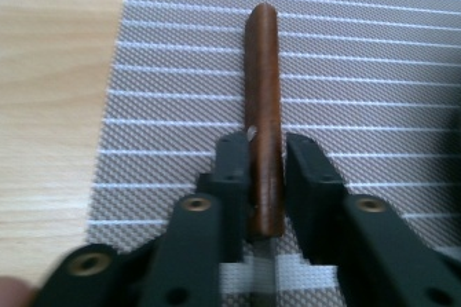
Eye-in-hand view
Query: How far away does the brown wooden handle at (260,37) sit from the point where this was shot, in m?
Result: ~0.113 meters.
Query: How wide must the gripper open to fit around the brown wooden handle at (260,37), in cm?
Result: ~1.2 centimeters.
